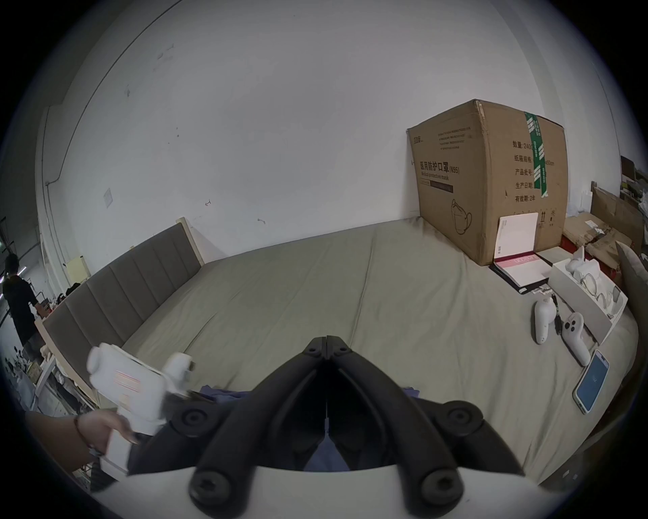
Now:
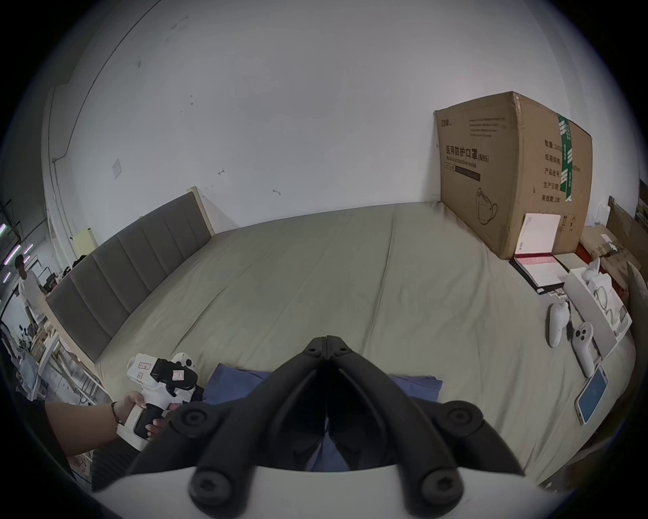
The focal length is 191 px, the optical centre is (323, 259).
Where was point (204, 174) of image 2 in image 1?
[192, 205]
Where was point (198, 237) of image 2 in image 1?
[189, 267]
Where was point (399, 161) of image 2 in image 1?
[376, 181]
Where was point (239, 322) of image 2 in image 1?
[228, 347]
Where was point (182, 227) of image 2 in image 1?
[172, 257]
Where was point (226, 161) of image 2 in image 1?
[212, 192]
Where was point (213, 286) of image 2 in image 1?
[204, 314]
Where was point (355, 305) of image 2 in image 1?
[336, 325]
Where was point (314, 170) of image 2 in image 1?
[295, 198]
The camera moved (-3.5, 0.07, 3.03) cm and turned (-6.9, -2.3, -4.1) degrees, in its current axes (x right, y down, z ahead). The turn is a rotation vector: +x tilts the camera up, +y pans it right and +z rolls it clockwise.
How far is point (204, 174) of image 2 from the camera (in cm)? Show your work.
Match in image 1: (192, 205)
Lens distortion: too large to triangulate
Depth ≈ 102.4 cm
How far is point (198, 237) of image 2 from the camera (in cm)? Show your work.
Match in image 1: (189, 267)
Lens distortion: too large to triangulate
Depth ≈ 108.9 cm
